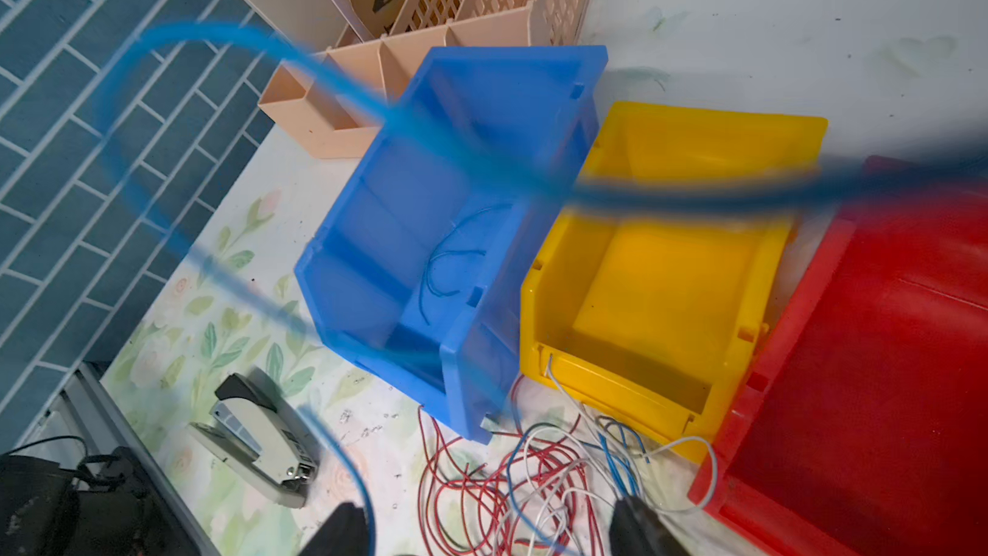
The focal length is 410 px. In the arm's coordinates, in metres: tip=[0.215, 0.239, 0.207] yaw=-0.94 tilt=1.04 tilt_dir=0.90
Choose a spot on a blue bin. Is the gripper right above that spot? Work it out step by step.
Blue bin: at (457, 206)
Spot straight below the gripper: (608, 529)
Gap right in the image ≈ -0.103 m
Gap up in the image ≈ 0.252 m
Image right, in the arm's axes = (cos(yaw), sin(yaw)) = (cos(-0.94), sin(-0.94)) = (0.590, -0.808)
Image up, in the arm's axes = (-sin(yaw), cos(yaw)) = (0.808, 0.590)
Move = gap right · image right + gap up · image up = -0.103 · (0.590, -0.808) + 0.252 · (0.808, 0.590) = (0.143, 0.232) m
New position = tip + move = (0.215, 0.239) + (0.143, 0.232) = (0.358, 0.471) m
Distance to move = √(0.143² + 0.232²) = 0.273 m
Lined up (within 0.02 m)? 0.273 ≥ 0.02, so no
